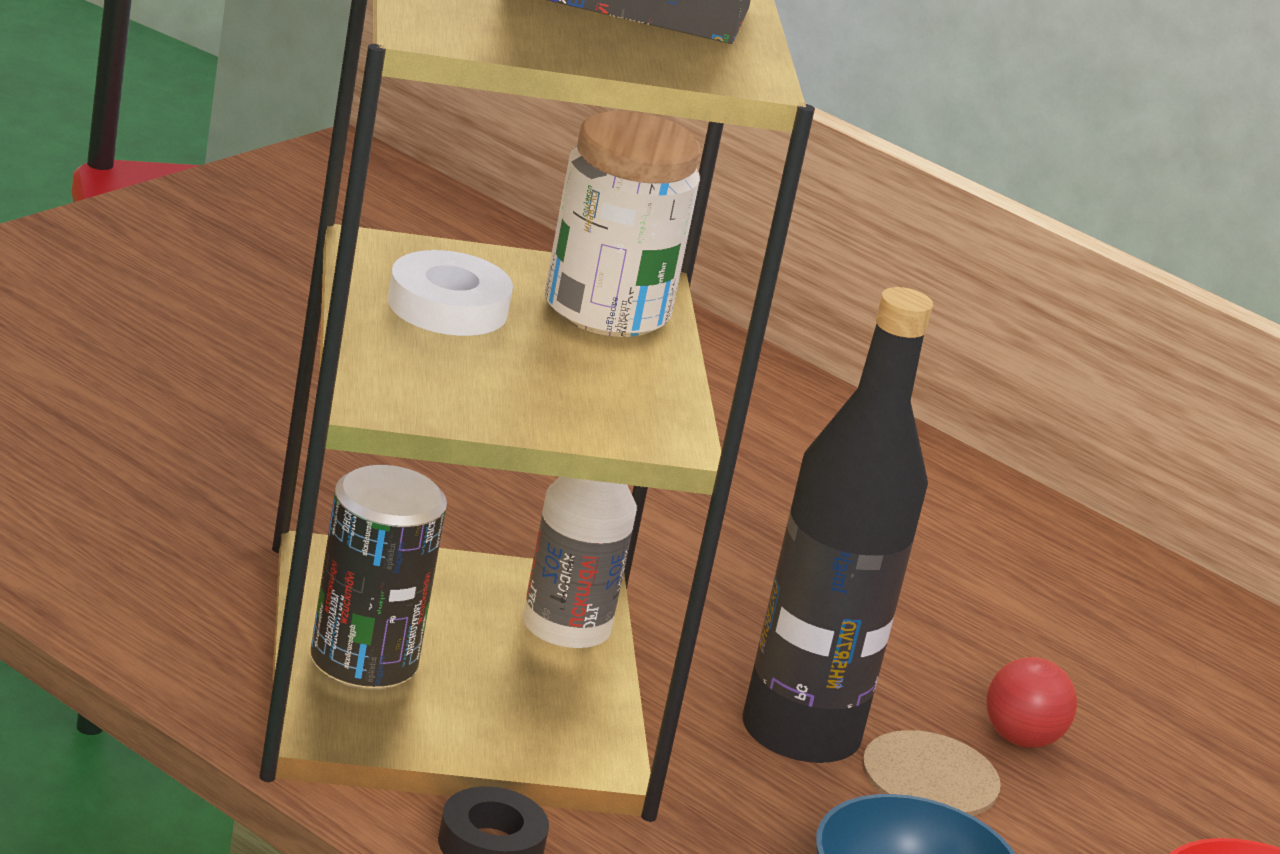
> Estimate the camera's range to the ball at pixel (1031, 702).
Approx. 1.94 m
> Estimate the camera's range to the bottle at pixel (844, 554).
Approx. 1.85 m
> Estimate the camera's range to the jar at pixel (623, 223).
Approx. 1.80 m
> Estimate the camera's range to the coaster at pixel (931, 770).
Approx. 1.92 m
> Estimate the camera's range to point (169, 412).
Approx. 2.15 m
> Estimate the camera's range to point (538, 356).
Approx. 1.81 m
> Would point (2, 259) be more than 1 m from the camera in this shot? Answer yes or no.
Yes
